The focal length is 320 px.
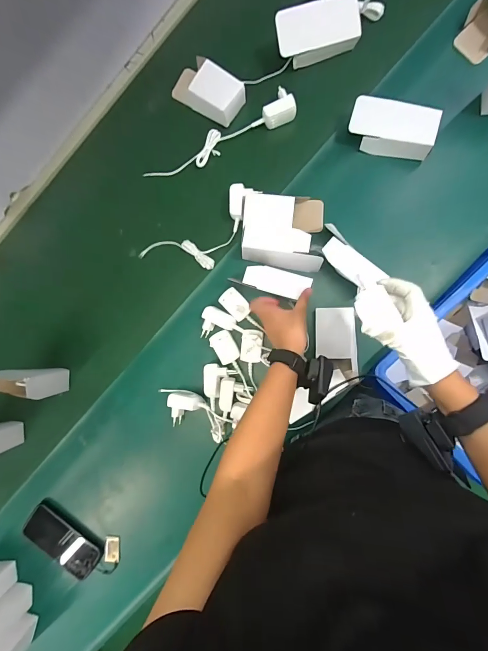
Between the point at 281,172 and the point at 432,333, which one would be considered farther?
the point at 281,172

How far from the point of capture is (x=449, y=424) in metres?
0.356

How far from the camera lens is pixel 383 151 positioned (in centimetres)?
56.8

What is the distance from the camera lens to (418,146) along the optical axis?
1.760ft

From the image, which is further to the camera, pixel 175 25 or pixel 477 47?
pixel 175 25

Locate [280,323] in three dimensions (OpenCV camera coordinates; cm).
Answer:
(5.6, -0.3, 49.5)

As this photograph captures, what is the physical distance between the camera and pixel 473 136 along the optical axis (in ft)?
1.915

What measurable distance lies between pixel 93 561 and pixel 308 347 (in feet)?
2.051

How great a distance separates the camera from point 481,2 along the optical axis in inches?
21.44

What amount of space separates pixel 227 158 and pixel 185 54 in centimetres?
28.0

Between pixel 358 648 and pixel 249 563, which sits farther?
pixel 249 563

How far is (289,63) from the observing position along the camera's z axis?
60.8cm

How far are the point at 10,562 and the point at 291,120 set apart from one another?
1.078 m

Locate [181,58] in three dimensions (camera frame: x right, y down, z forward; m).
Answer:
(-0.137, -0.584, 0.695)

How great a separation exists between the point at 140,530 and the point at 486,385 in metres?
0.848

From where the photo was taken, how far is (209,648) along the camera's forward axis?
18.0cm

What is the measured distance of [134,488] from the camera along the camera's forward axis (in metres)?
0.673

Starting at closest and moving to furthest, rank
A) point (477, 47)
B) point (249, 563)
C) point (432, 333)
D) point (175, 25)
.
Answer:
point (249, 563) < point (432, 333) < point (477, 47) < point (175, 25)

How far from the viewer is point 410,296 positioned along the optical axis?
39.4 centimetres

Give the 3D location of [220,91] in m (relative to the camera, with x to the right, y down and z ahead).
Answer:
(-0.044, -0.436, 0.592)

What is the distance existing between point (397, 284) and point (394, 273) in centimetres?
28.9

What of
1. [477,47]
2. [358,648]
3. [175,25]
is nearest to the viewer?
[358,648]

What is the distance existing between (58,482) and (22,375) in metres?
0.255
